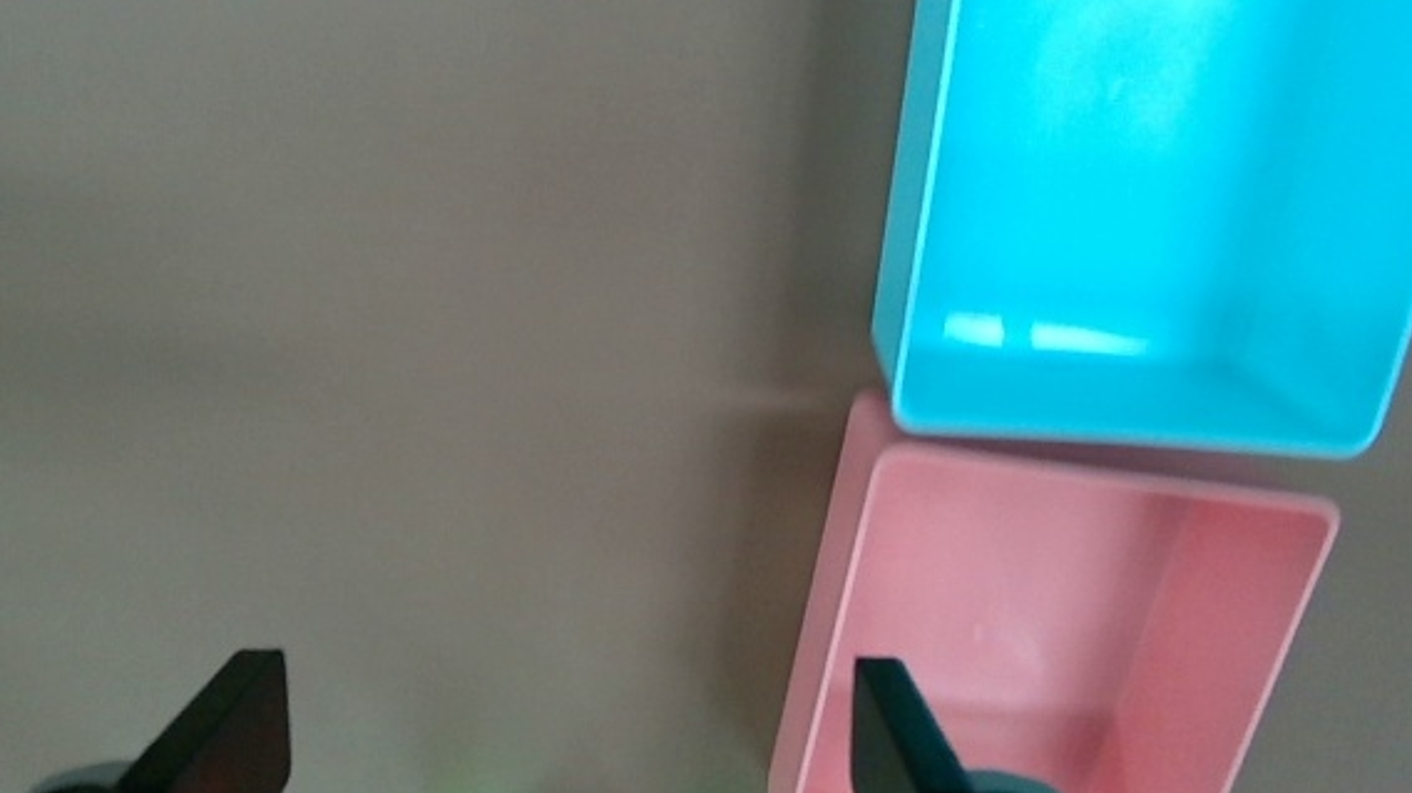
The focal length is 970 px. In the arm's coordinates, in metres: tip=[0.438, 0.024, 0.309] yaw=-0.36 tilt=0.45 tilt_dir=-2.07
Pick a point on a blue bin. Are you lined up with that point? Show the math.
Blue bin: pixel (1159, 229)
Where the gripper would land: (654, 116)
Offset right in the picture: about 0.236 m
Offset up in the picture: about -0.062 m
Picture right, in the arm's axes = (cos(yaw), sin(yaw)) = (cos(-0.36), sin(-0.36)) = (0.936, -0.352)
Picture up, in the arm's axes = (-sin(yaw), cos(yaw)) = (0.352, 0.936)
Move = offset right * picture right + offset up * picture up = 0.236 * (0.936, -0.352) + (-0.062) * (0.352, 0.936) = (0.199, -0.141) m
New position = tip + move = (0.438, 0.024) + (0.199, -0.141) = (0.637, -0.117) m
Length of the move = sqrt(0.199^2 + (-0.141)^2) = 0.244 m
Lined up (within 0.02 m)? 0.244 >= 0.02, so no
